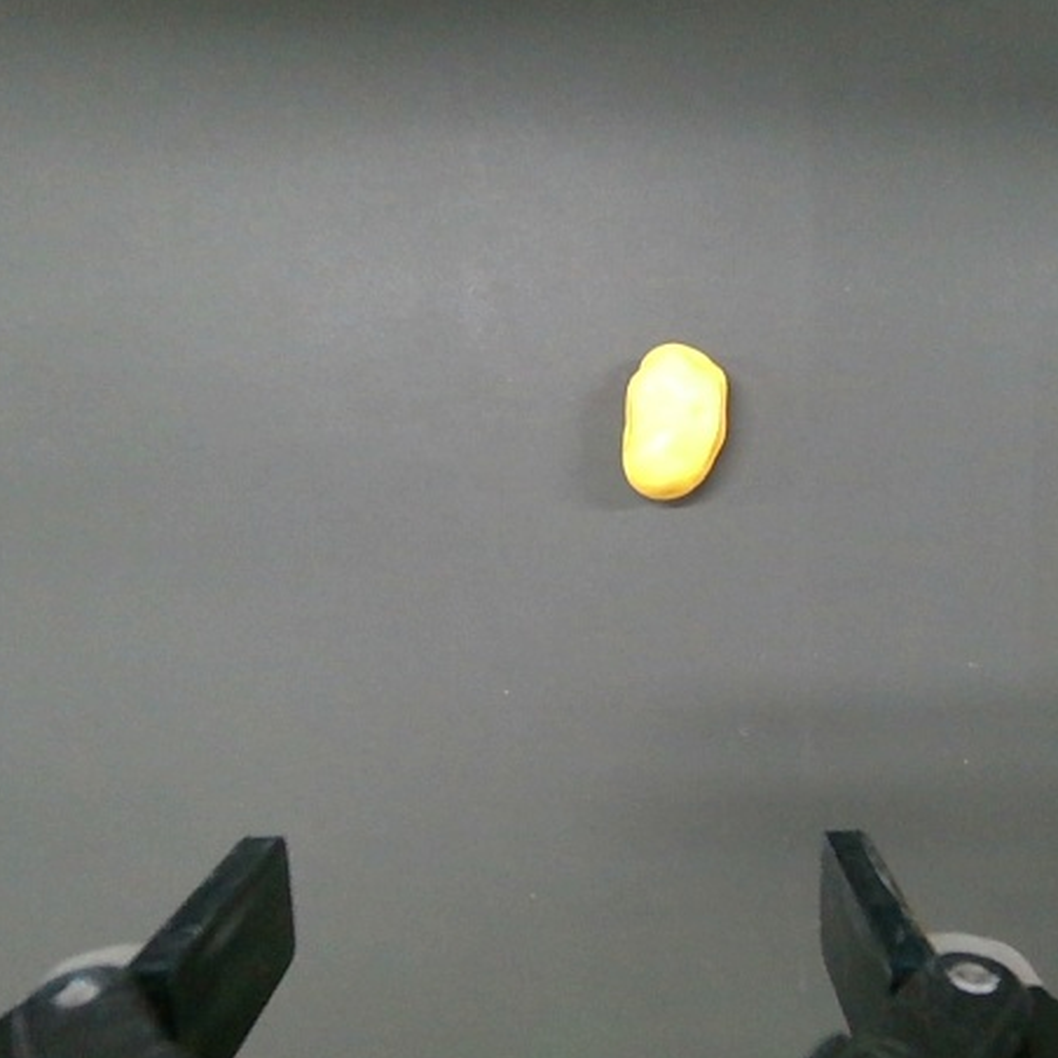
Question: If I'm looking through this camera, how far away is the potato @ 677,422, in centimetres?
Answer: about 53.3 cm

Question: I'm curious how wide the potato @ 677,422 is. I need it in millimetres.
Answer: about 63 mm

